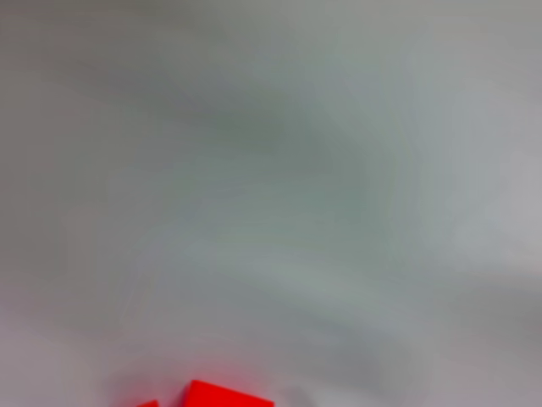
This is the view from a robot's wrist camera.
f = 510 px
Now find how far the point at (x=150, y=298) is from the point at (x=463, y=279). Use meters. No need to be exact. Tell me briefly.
0.15 meters

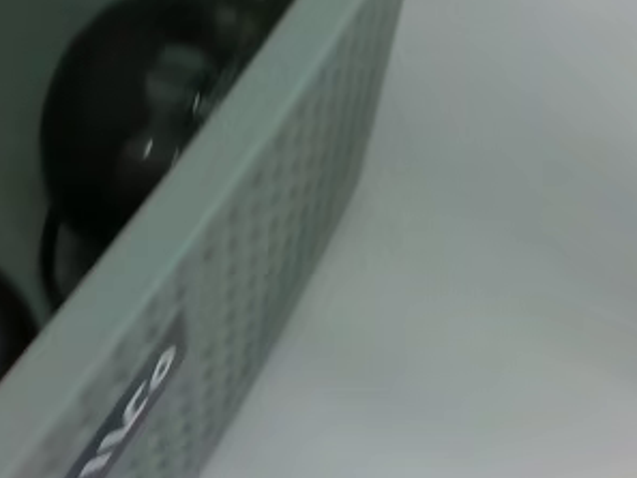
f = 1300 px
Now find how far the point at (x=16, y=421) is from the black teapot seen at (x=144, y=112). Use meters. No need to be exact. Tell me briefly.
0.16 meters

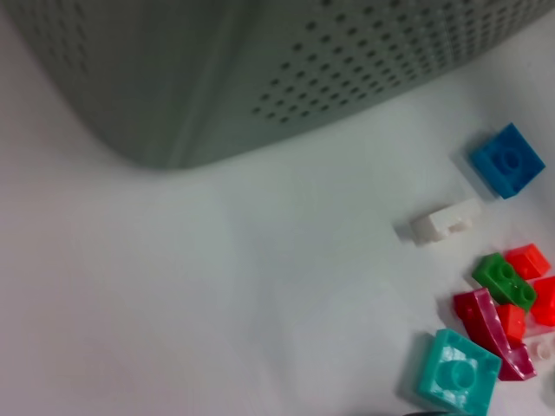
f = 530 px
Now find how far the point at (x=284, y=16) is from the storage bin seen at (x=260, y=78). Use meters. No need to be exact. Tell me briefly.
0.03 meters

